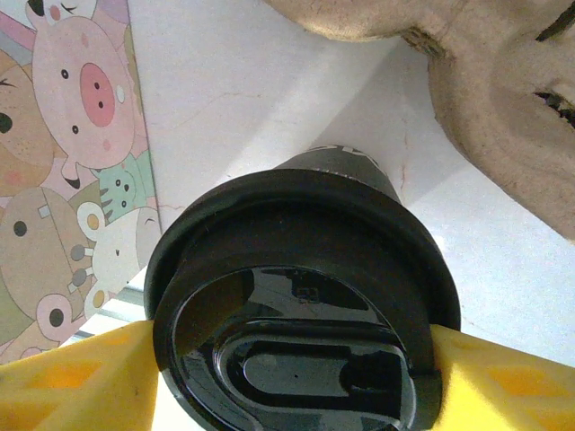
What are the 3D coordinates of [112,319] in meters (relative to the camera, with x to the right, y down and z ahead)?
(-0.133, 0.080, 0.270)

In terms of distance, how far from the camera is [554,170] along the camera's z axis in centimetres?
9.8

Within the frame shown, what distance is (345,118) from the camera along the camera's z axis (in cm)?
18.1

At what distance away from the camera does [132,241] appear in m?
0.20

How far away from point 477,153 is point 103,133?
6.51 inches

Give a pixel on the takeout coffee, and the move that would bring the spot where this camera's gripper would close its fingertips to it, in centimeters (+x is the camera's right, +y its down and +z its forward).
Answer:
(300, 306), offset (0.2, -1.3, -1.5)

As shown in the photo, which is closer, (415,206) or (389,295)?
(389,295)

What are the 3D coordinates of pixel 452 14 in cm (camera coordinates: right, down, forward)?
(4.4, -5.3, 9.3)

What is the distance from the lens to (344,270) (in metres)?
0.07

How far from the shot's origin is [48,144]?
5.71 inches

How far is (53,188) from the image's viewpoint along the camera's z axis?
15.0 centimetres

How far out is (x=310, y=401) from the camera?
87mm

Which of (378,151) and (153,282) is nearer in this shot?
(153,282)

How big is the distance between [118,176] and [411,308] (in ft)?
0.55

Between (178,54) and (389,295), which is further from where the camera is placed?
(178,54)

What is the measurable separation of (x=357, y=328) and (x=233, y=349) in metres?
0.03

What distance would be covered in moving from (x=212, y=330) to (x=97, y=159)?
128mm

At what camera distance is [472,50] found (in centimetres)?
9.2
